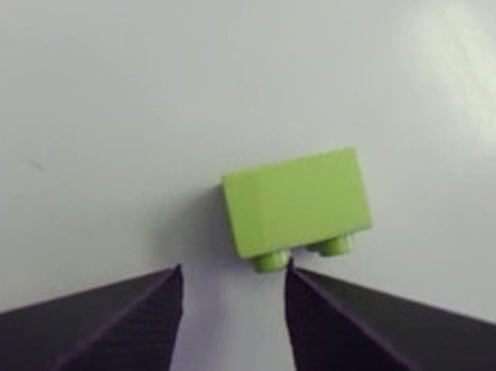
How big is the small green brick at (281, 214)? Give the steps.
Physical span ≈ 3.1 cm
Endpoints: (230, 226), (365, 196)
Apparent span = √((365 - 230)² + (226 - 196)²) = 138 px
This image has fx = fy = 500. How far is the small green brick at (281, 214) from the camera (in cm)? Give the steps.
Depth = focal length × physical span / apparent span = 500 × 3.1 / 138 = 11.2 cm
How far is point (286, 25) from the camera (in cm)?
14.7
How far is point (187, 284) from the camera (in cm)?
13.6
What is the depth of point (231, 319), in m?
0.135
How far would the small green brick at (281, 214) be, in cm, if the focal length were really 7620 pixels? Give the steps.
Depth = focal length × physical span / apparent span = 7620 × 3.1 / 138 = 171.2 cm
